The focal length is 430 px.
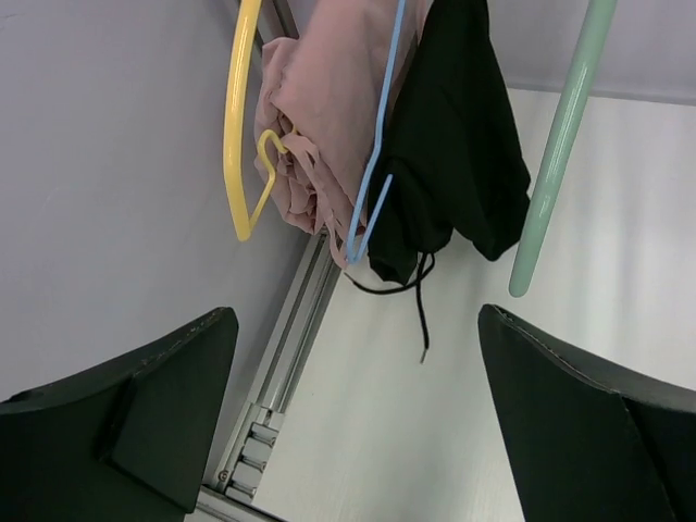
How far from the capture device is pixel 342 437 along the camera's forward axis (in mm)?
502

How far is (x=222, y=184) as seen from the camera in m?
0.449

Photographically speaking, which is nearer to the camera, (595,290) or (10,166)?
(10,166)

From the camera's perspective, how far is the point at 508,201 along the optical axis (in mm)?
447

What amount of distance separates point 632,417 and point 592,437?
1.4 cm

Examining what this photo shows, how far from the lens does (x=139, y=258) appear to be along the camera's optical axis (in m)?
0.365

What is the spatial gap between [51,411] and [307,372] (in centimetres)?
50.1

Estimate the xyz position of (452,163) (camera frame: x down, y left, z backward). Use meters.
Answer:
(-0.086, -0.087, -0.371)

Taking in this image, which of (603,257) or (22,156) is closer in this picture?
(22,156)

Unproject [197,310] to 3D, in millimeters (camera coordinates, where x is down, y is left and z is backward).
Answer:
(53, 168, -456)

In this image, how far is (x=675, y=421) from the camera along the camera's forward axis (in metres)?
0.057

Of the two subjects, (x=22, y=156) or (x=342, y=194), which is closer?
(x=22, y=156)

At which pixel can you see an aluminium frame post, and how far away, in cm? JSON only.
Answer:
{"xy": [294, 326], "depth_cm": 58.3}

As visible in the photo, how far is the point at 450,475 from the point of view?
1.514 ft

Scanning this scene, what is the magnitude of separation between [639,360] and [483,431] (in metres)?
0.196

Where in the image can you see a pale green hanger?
(560, 152)

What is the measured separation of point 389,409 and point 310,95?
0.365 m

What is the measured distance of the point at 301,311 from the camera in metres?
0.589

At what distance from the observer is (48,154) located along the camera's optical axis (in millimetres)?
273

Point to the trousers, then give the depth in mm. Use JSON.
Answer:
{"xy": [451, 141], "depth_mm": 370}
